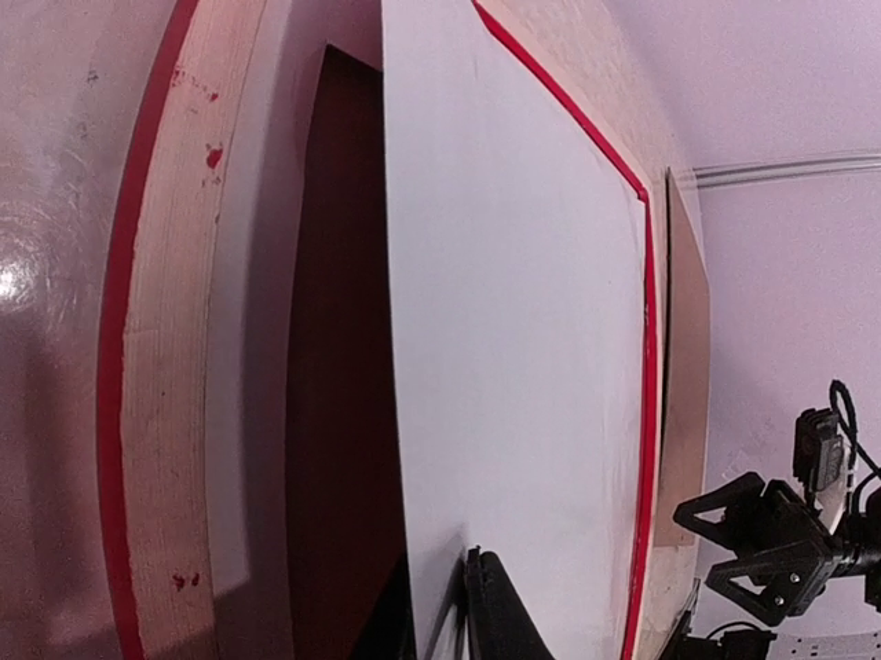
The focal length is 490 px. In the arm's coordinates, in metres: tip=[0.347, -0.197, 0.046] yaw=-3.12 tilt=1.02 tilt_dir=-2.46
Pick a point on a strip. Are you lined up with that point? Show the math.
Strip: at (650, 340)
Going straight down, the gripper lands at: (336, 536)
Gap right in the picture ≈ 0.261 m
Gap up in the picture ≈ 0.060 m
Picture right, in the arm's axes = (cos(yaw), sin(yaw)) = (cos(-3.12), sin(-3.12)) = (-1.000, -0.022)
Picture up, in the arm's axes = (-sin(yaw), cos(yaw)) = (0.022, -1.000)
Move = gap right × picture right + gap up × picture up = 0.261 × (-1.000, -0.022) + 0.060 × (0.022, -1.000) = (-0.260, -0.066) m
Target = tip + move = (0.347, -0.197) + (-0.260, -0.066) = (0.087, -0.263) m
Length of the move = √((-0.260)² + (-0.066)²) = 0.268 m
Lined up (within 0.02 m)? 0.268 ≥ 0.02, so no
